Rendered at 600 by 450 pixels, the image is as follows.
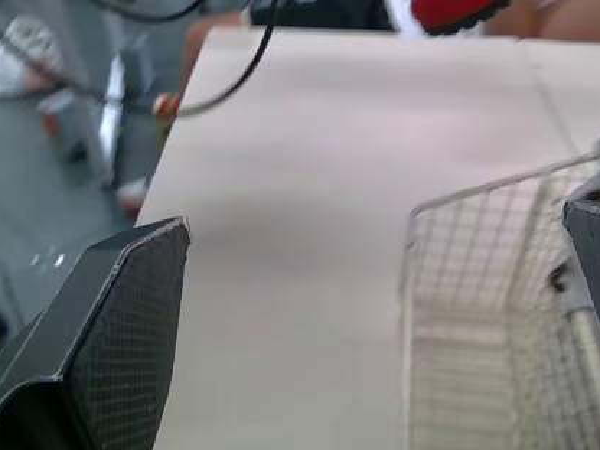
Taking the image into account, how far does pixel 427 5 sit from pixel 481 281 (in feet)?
0.65

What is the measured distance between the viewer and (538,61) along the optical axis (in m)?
0.68

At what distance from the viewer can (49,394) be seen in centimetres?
6.1

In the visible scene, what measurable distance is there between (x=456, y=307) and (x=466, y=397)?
0.222 feet

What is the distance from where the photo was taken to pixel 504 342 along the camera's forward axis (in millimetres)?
364

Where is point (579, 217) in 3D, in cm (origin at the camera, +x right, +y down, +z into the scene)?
(5.2, -0.2, 10.1)

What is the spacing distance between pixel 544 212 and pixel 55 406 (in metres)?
0.28

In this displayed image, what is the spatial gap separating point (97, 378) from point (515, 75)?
0.66 meters

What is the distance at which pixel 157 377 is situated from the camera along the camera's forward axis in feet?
0.28

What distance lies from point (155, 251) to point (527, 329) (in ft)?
1.10

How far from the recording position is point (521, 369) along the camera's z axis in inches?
13.89

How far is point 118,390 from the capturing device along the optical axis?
72 millimetres

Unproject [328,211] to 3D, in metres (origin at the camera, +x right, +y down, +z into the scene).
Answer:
(0.023, -0.012, 0.459)

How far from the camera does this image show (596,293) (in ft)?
0.30

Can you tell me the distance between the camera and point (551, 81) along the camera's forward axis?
0.63 meters

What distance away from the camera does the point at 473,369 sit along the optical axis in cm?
35.2

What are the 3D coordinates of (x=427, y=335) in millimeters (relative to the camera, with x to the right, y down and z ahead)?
(86, 74, 372)
